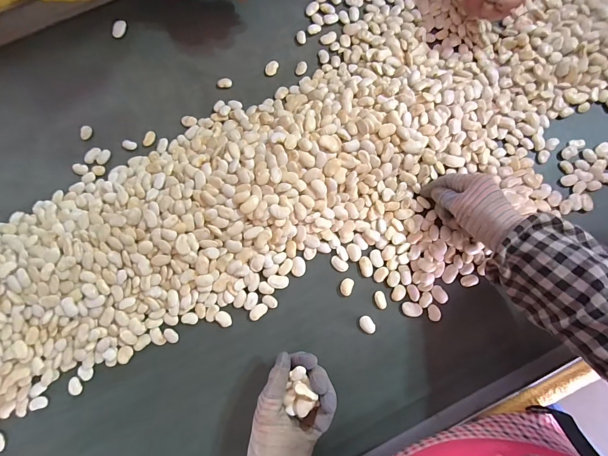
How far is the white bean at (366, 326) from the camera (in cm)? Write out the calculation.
Opposite edges: (367, 315), (367, 334)
Actual size ≈ 2.5 cm
Size in the image = 334 − 315 = 19 px
Focal length ≈ 300 px
Distance from the camera = focal length × actual size / size in the image = 300 × 2.5 / 19 = 39.5 cm
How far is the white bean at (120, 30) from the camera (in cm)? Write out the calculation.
Opposite edges: (119, 19), (119, 38)
Actual size ≈ 3.1 cm
Size in the image = 38 − 19 = 19 px
Distance from the camera = focal length × actual size / size in the image = 300 × 3.1 / 19 = 48.9 cm
